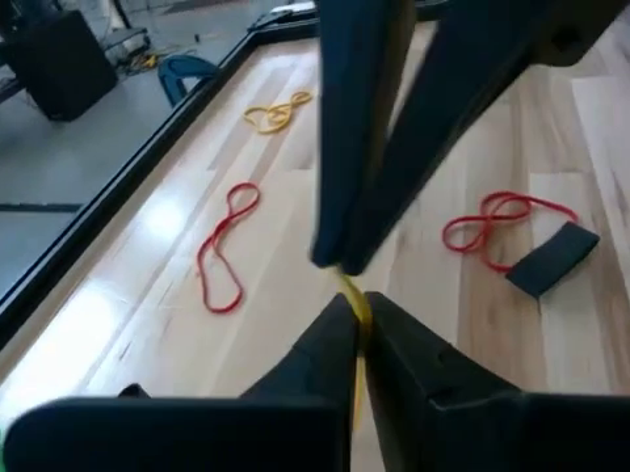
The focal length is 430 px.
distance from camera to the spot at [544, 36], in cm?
Close to 9.5 cm.

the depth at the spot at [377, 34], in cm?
Close to 7.8 cm.

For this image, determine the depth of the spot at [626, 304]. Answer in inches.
Looks like 8.7 in.

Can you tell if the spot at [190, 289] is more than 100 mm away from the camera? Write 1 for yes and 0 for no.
1

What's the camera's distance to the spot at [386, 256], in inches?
Somewhere near 11.4 in.

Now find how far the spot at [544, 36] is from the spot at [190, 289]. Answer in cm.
27.3 cm or so.

